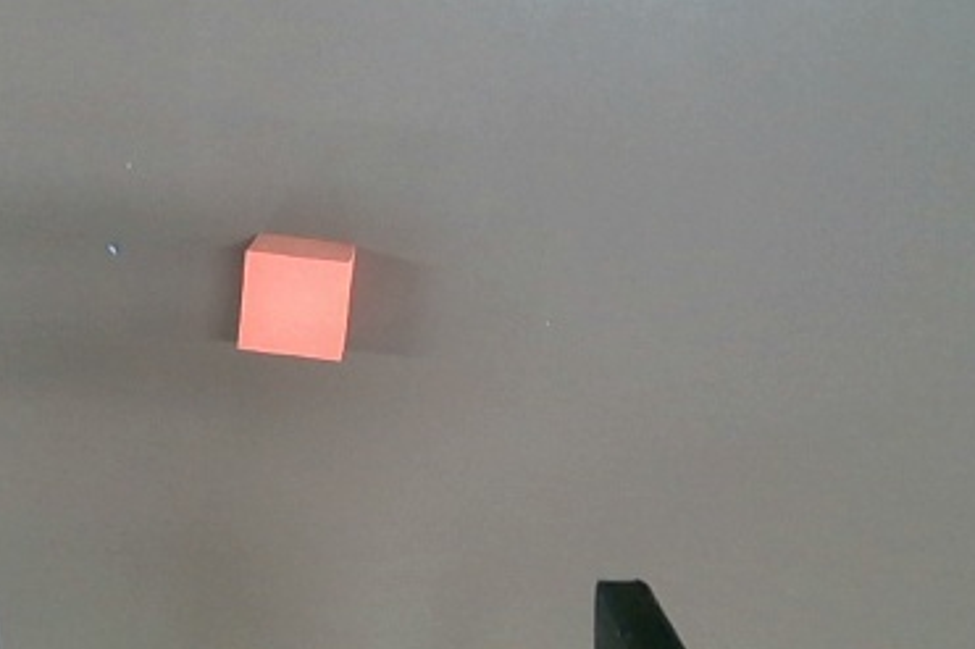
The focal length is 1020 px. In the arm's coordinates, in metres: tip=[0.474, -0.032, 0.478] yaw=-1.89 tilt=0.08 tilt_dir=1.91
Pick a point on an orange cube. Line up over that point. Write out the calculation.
Orange cube: at (295, 292)
Where the gripper would land: (389, 200)
Error right in the image ≈ -0.053 m
Error up in the image ≈ -0.046 m
Image right, in the arm's axes = (cos(yaw), sin(yaw)) = (cos(-1.89), sin(-1.89)) = (-0.314, -0.949)
Image up, in the arm's axes = (-sin(yaw), cos(yaw)) = (0.949, -0.314)
Move = error right × image right + error up × image up = -0.053 × (-0.314, -0.949) + (-0.046) × (0.949, -0.314) = (-0.027, 0.065) m
Goal = tip + move = (0.474, -0.032) + (-0.027, 0.065) = (0.447, 0.033) m
Length of the move = √((-0.027)² + 0.065²) = 0.070 m
Lined up before the move (within 0.02 m)? 0.070 ≥ 0.02, so no
